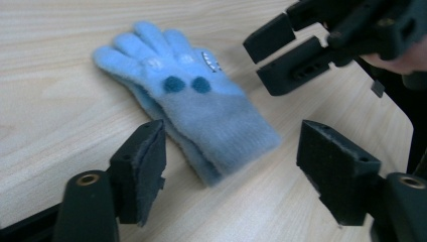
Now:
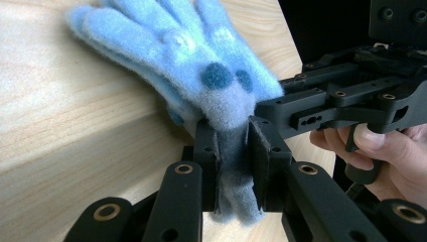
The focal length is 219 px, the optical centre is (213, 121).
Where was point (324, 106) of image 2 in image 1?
moved
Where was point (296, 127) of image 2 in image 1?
moved
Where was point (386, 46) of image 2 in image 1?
out of view
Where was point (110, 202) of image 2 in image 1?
on the gripper
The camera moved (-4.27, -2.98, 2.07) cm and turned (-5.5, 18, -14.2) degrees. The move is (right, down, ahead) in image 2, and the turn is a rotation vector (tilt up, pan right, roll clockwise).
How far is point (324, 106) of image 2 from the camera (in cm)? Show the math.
Same point in image 1: it moved, so can't triangulate
Estimated depth ≈ 12.1 cm
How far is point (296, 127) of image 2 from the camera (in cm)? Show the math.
Same point in image 1: it moved, so can't triangulate
Estimated depth ≈ 11.6 cm
